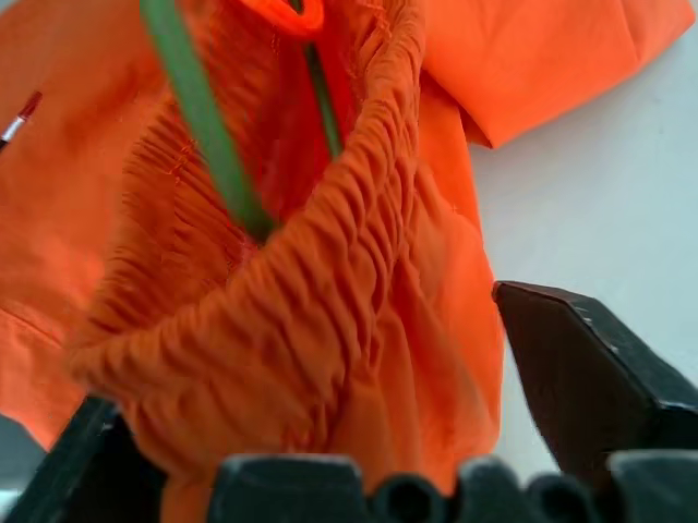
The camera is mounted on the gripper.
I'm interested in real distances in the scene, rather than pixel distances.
**Kindly provide the distance between point 142,400 and point 163,198. Answer in a sentence.**
Measured point to point, point 142,400 and point 163,198 are 4.1cm apart.

**Kindly provide the distance between point 20,283 and point 253,351. Answer in a sentence.**
Measured point to point, point 20,283 and point 253,351 are 15.6cm apart.

**Kindly provide the distance between point 263,321 and point 236,363. Answer in a sentence.**
Measured point to point, point 263,321 and point 236,363 are 0.8cm apart.

**Estimate depth: point 253,351. Answer in a sentence.**
Point 253,351 sits 7.1cm from the camera.

